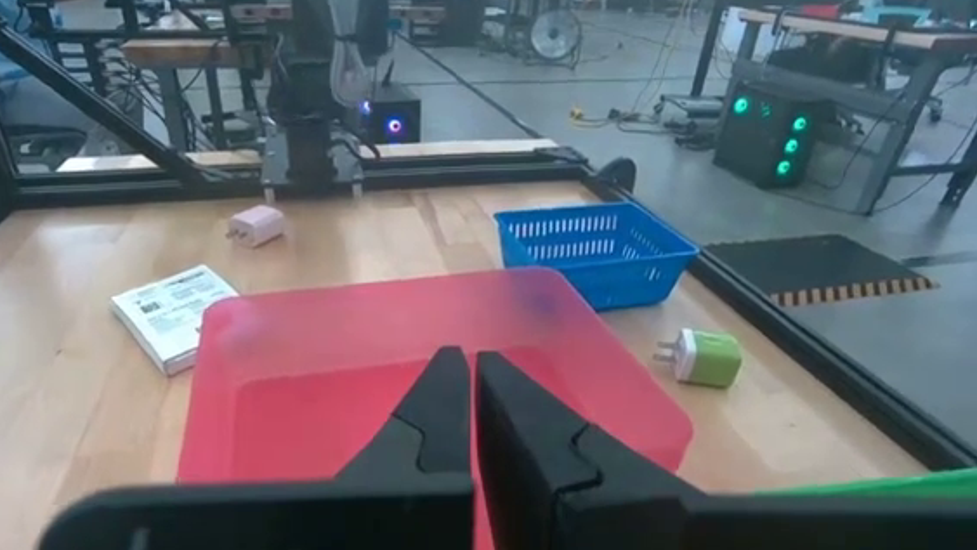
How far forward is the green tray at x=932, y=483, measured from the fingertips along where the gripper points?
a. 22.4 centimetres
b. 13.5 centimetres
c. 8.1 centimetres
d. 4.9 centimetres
b
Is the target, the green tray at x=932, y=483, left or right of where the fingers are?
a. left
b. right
b
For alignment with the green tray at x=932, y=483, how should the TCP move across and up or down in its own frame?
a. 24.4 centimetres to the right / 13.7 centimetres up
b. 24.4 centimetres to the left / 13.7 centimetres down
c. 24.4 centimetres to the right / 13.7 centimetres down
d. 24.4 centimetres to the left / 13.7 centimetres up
c
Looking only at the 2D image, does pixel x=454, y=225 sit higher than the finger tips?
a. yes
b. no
a
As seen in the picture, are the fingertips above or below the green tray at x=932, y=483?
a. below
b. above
b
